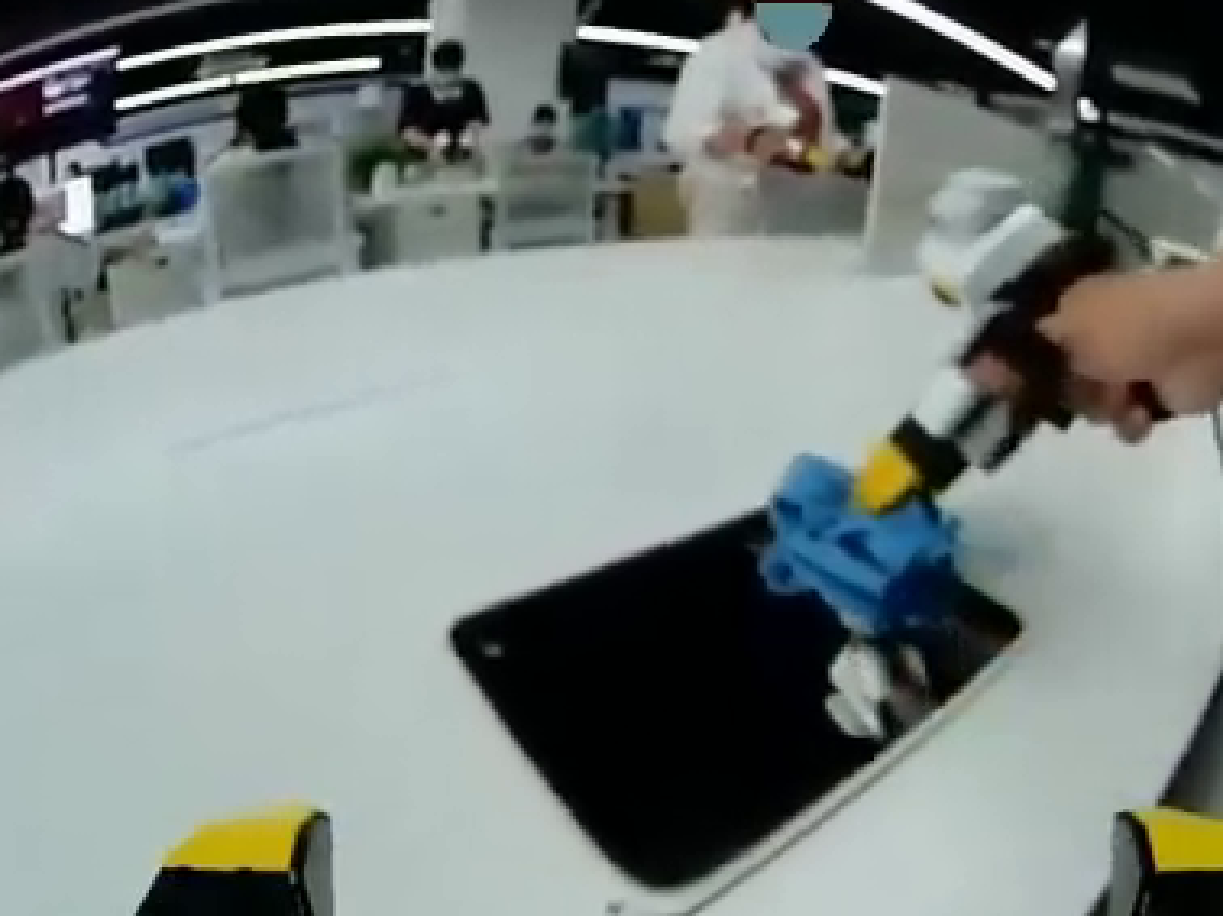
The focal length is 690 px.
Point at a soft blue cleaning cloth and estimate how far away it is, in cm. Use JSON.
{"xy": [878, 568], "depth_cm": 31.7}
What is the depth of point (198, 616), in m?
0.270
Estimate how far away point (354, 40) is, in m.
4.506
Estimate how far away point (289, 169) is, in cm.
149.2
